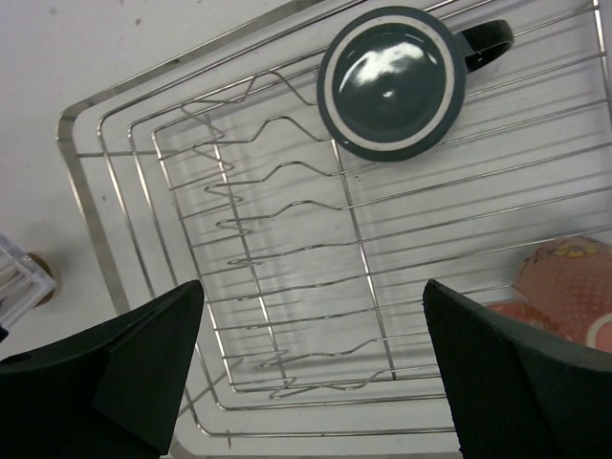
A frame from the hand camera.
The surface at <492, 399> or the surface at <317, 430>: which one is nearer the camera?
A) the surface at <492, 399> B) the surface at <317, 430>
A

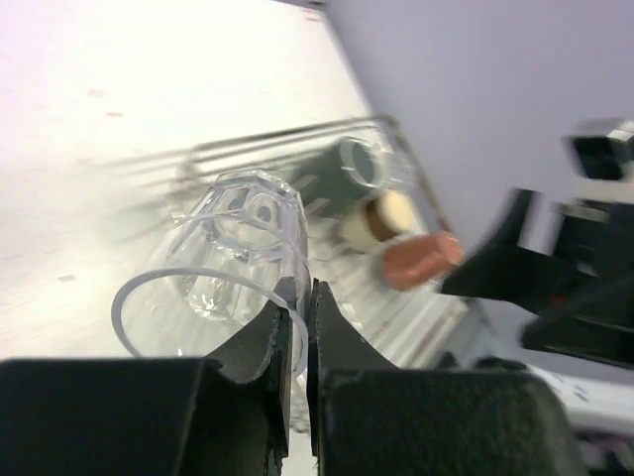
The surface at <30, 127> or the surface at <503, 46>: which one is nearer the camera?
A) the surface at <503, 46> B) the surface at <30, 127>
B

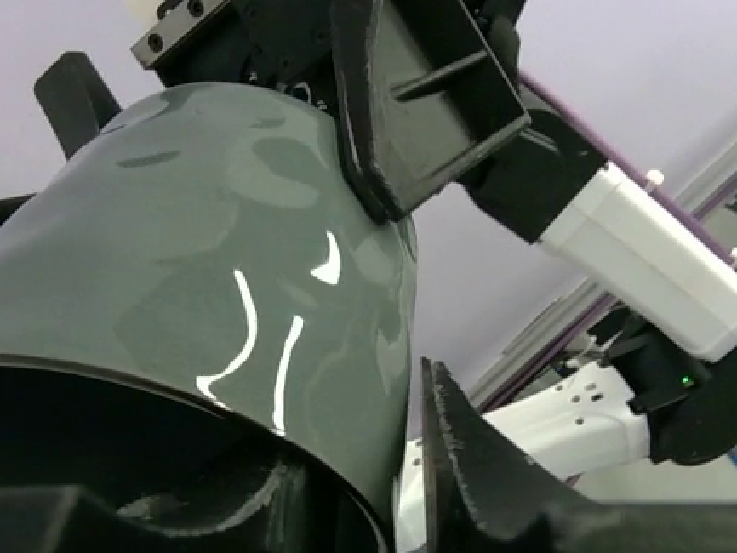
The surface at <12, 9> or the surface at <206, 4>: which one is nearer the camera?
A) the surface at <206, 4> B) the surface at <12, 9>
A

